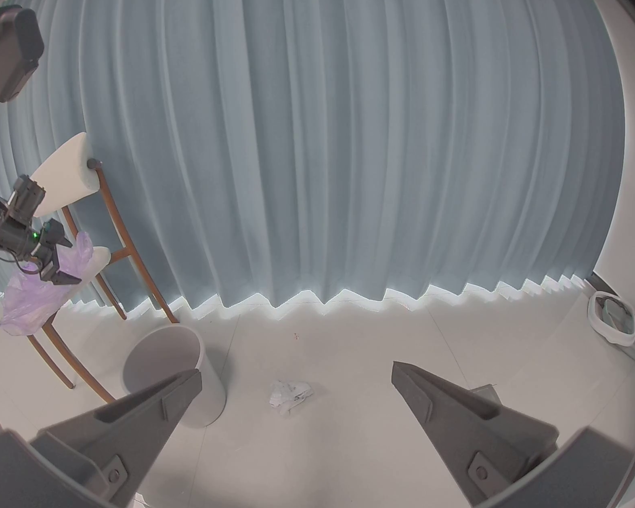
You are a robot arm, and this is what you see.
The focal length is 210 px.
- sensor-to-spot at pixel (239, 150) distance: 58.4 cm.
- far object the spot at pixel (370, 194) vs the spot at pixel (294, 459): The spot at pixel (370, 194).
- depth reading for the spot at pixel (191, 199): 57.4 cm.
- distance camera to the spot at pixel (355, 321): 79.3 cm.
- the spot at pixel (178, 227) distance from lens: 67.8 cm.
